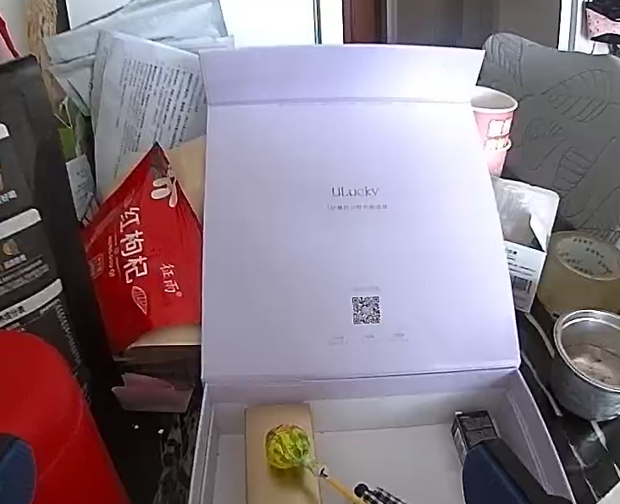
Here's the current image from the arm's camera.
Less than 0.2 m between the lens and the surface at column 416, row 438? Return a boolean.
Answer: False
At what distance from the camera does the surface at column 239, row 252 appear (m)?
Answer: Approximately 0.365 m
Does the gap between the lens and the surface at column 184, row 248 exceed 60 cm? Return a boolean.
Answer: False
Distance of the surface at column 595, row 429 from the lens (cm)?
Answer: Approximately 36.0 cm
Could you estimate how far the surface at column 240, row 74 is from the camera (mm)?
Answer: Approximately 389 mm
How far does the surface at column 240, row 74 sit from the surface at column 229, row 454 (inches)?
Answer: Approximately 11.3 in
